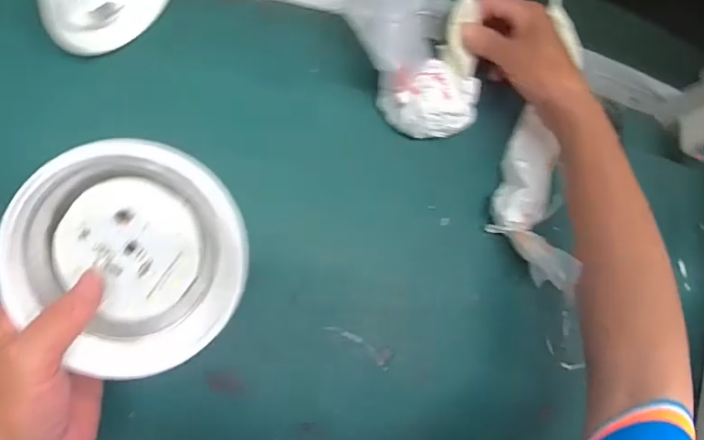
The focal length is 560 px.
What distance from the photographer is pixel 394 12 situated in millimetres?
368

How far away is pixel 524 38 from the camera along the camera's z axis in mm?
404

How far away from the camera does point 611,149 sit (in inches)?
14.34

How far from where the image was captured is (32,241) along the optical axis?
0.248 meters

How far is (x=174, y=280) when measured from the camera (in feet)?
0.944

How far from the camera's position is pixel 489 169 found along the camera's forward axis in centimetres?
46.2

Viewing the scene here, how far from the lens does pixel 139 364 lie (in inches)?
10.25

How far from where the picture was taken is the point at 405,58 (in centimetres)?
37.7
